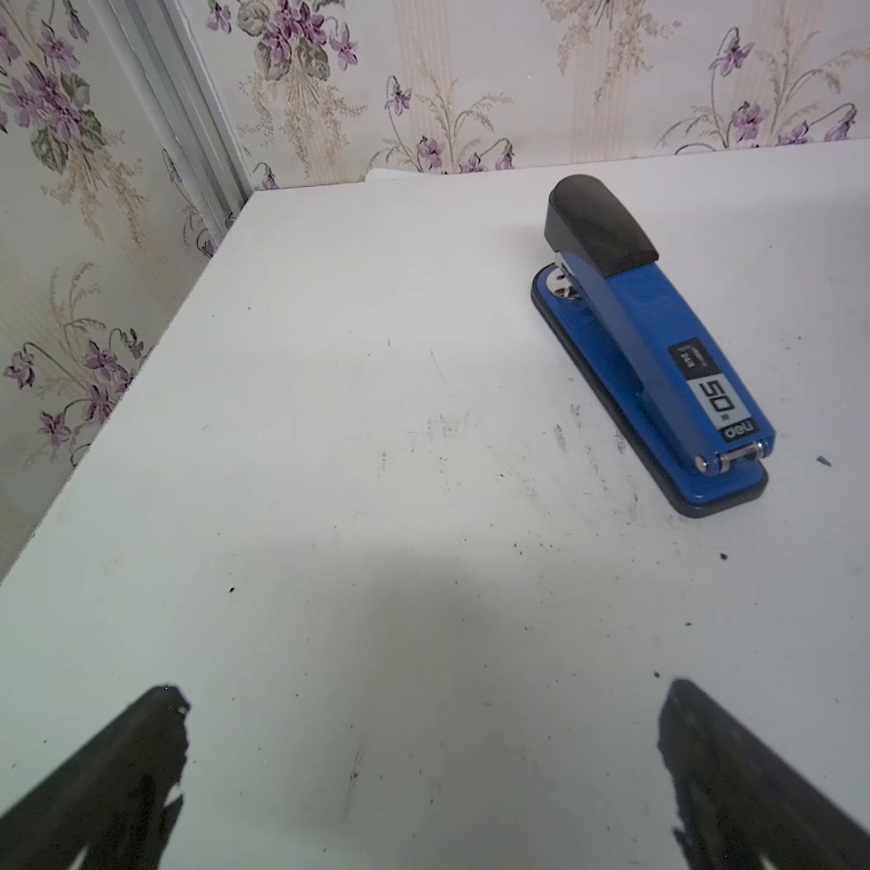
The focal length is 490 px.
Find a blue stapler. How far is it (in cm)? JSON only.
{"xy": [660, 375], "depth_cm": 18.3}
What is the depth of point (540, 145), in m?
0.381
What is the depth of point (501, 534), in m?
0.198
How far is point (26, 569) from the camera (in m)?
0.231
